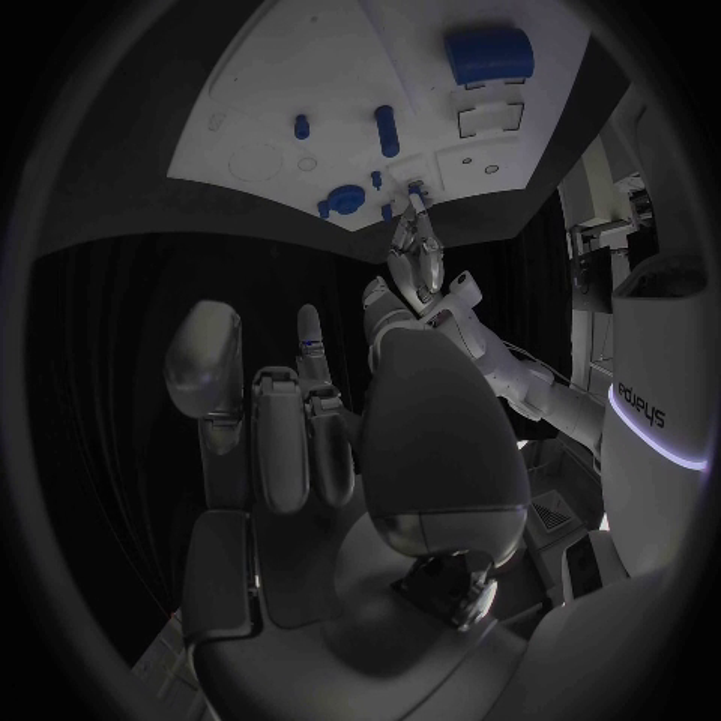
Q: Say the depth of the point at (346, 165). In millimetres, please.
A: About 221 mm
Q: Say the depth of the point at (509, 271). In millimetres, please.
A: About 1144 mm
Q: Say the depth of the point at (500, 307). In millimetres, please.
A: About 1204 mm
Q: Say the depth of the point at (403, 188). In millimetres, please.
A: About 277 mm
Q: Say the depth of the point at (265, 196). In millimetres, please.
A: About 242 mm
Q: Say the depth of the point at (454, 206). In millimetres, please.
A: About 368 mm
